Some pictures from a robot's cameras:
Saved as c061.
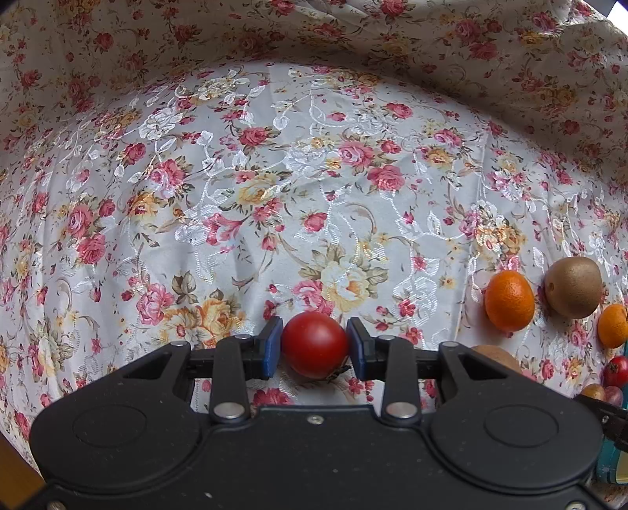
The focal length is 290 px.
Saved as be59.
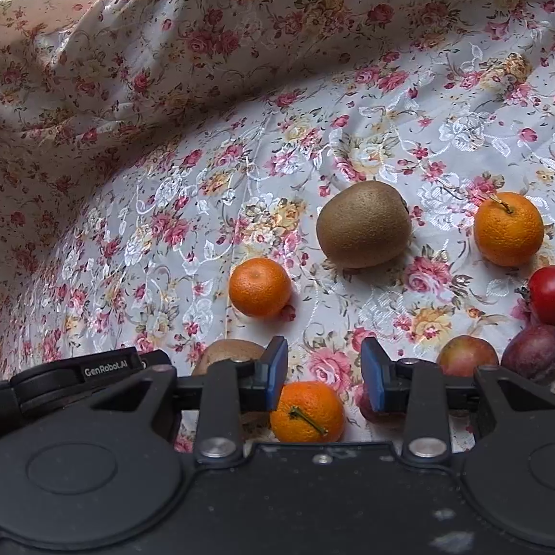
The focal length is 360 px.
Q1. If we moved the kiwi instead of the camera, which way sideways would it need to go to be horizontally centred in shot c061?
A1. left

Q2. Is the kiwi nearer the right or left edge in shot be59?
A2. right

